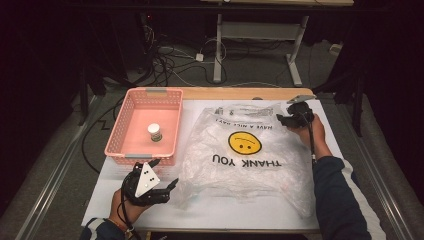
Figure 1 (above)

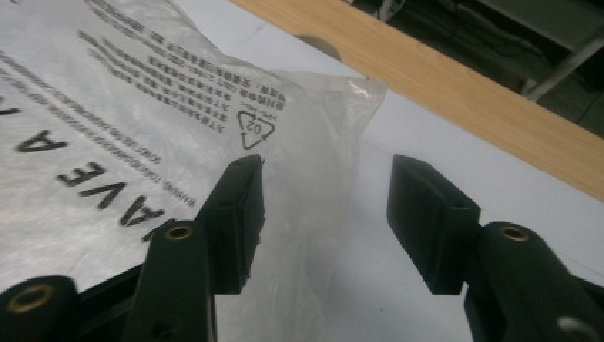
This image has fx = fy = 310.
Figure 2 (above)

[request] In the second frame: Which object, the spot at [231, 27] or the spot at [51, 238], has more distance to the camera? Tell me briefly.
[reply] The spot at [231, 27], by depth.
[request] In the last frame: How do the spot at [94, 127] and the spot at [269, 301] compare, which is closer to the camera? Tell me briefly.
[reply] The spot at [269, 301], I think.
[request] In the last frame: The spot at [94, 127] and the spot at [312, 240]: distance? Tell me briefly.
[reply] 4.6 inches
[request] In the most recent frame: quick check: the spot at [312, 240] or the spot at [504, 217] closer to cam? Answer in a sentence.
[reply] That would be the spot at [312, 240].
